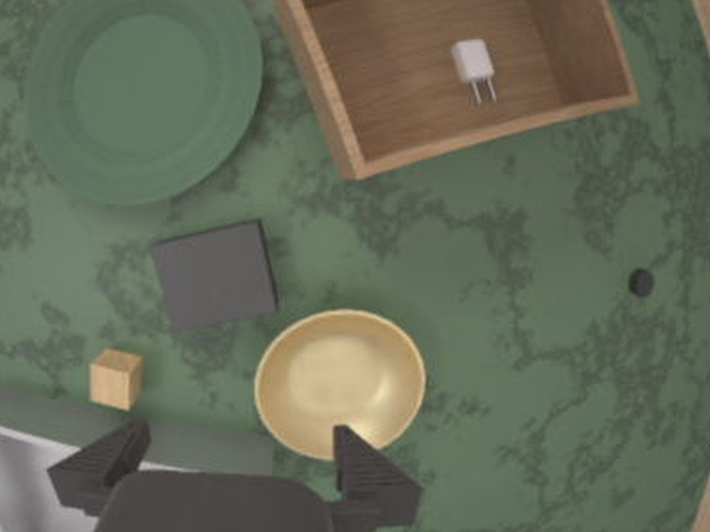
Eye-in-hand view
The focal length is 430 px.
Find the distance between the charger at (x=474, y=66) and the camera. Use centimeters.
26.9 cm.
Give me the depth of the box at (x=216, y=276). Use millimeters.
269 mm.
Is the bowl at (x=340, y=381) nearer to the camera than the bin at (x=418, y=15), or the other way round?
The bin.
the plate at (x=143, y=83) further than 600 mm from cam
No.
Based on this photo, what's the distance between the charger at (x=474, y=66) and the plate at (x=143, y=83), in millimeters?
231 mm.
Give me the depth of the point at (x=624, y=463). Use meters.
0.411 m.
